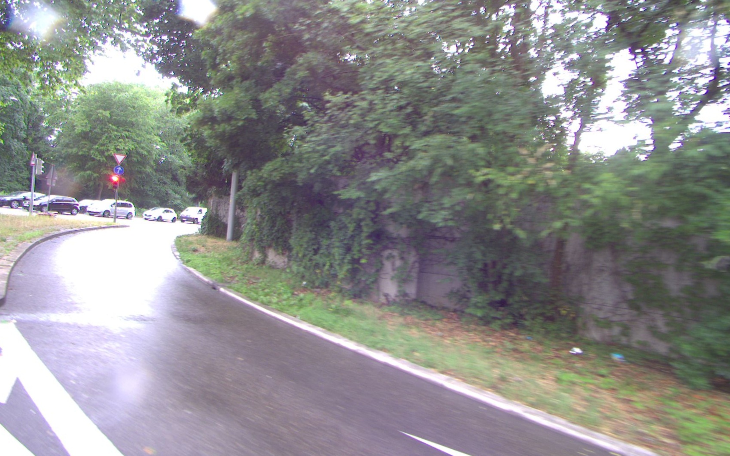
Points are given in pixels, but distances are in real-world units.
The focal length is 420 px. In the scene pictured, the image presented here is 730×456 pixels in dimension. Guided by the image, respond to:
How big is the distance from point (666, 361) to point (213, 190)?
24.3 meters

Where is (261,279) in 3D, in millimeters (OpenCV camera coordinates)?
(-2915, 1400, 11879)

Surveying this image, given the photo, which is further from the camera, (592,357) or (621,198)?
(592,357)

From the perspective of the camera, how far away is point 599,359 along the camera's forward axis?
261 inches

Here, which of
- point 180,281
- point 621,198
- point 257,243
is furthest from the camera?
point 257,243

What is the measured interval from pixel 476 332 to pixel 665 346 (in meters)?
3.41

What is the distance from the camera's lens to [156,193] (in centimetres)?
6433

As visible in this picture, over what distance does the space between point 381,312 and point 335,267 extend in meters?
2.46

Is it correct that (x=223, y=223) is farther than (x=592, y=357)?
Yes

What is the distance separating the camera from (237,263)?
14.3 metres

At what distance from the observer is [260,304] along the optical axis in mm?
8967

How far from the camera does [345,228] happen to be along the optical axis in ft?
33.0

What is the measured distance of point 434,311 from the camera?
9.26m

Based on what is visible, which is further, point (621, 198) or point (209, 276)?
point (209, 276)

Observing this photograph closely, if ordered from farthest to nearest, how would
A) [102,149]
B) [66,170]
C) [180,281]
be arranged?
[66,170] → [102,149] → [180,281]

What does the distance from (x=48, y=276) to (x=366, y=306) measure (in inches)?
254

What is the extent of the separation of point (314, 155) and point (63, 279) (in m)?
5.68

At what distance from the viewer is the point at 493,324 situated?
825 cm

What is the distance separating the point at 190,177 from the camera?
88.0 ft

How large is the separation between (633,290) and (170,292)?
9406 mm

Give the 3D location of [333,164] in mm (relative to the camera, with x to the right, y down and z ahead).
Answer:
(-685, -1327, 9303)

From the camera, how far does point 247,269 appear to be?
13136mm

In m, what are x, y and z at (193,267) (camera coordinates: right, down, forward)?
(-5.60, 1.24, 13.78)
